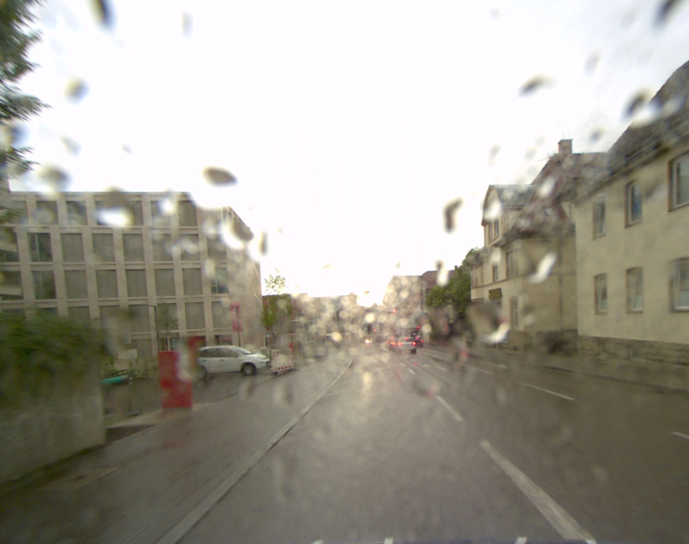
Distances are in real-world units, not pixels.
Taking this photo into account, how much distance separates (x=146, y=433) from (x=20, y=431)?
3.00 metres

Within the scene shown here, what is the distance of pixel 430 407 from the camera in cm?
844

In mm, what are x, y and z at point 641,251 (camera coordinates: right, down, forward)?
(10171, -724, 12604)

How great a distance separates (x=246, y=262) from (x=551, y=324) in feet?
112

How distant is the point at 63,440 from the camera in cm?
534

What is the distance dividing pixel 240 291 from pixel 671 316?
137 ft

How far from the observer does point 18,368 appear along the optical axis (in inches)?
193

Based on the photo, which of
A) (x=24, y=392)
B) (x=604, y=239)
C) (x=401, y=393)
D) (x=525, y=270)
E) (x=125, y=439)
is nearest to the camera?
(x=24, y=392)

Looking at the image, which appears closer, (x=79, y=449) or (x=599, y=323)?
(x=79, y=449)

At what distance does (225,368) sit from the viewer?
18.8 metres

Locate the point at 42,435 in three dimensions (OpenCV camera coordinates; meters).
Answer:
(-3.67, 2.04, 5.04)

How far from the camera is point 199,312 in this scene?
4604 cm

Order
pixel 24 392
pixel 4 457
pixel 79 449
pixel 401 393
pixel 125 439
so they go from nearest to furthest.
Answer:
pixel 4 457 < pixel 24 392 < pixel 79 449 < pixel 125 439 < pixel 401 393

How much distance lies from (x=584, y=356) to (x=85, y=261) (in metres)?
47.1

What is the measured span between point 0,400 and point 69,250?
155 feet

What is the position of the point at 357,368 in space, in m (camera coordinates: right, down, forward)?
(0.78, 5.15, 20.25)

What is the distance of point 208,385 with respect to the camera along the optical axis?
18669 millimetres

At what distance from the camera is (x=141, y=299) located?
45206 mm

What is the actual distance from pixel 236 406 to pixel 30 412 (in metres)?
5.50

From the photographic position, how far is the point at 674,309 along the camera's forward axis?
36.2 ft

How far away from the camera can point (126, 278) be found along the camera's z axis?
4525 cm

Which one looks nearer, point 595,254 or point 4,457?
point 4,457

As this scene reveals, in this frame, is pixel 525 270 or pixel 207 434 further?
pixel 525 270
